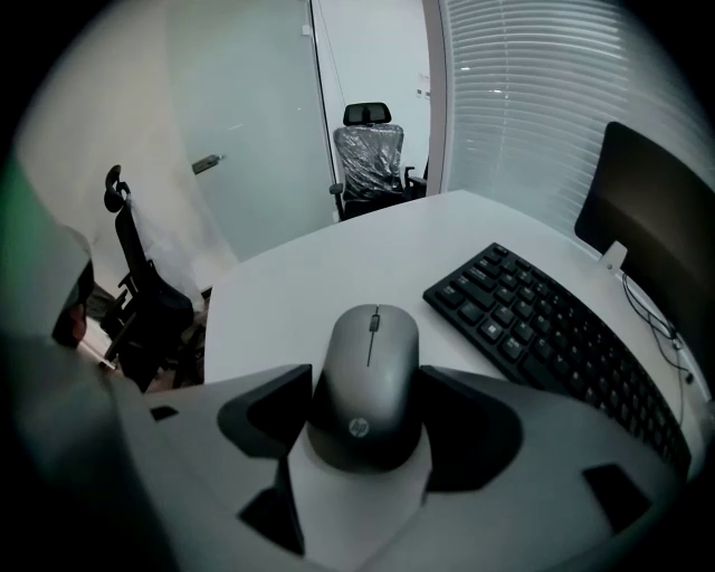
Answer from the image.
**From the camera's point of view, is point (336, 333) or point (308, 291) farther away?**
point (308, 291)

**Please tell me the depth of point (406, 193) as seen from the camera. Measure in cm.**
around 121.5 cm

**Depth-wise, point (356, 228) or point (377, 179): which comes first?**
point (356, 228)

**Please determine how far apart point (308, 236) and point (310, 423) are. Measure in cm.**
around 24.7 cm

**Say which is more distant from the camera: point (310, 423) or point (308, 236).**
point (308, 236)

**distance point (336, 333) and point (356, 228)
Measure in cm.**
around 19.3 cm

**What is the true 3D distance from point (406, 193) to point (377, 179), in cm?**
around 25.8 cm

